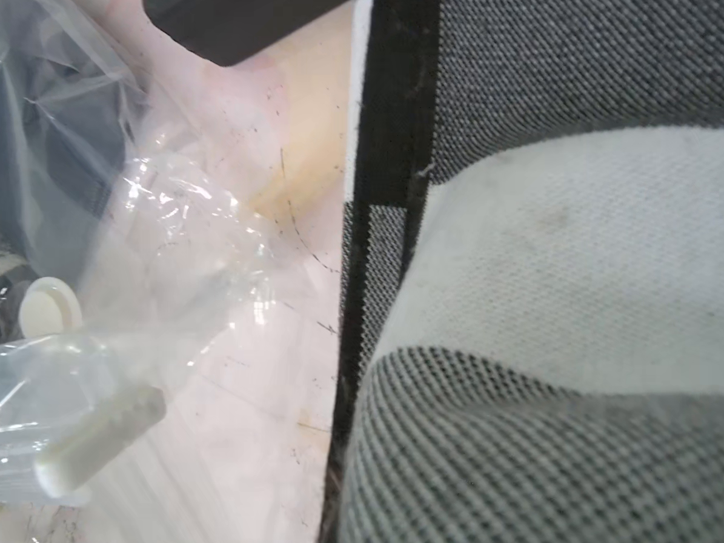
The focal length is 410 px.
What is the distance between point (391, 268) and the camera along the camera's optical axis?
0.153m

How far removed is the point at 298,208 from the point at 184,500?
0.655ft

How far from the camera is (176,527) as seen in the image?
0.288 meters

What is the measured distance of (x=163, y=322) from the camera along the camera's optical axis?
30.5 centimetres

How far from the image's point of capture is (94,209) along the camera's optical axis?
0.348 m

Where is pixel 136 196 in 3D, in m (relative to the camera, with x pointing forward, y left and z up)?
(0.327, 0.175, 0.055)

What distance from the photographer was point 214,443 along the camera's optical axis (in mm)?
275

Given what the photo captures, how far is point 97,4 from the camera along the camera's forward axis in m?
0.375

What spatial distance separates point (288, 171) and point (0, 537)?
431 millimetres

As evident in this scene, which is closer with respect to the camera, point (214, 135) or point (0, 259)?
point (214, 135)

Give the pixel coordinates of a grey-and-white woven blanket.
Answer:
(658,245)

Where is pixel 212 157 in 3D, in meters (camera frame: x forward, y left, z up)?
(0.287, 0.102, 0.075)

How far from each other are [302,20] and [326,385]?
7.88 inches

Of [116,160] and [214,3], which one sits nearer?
[214,3]

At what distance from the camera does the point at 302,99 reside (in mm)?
250

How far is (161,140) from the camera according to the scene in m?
0.316

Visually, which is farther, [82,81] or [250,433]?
[82,81]

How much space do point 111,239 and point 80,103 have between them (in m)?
0.097
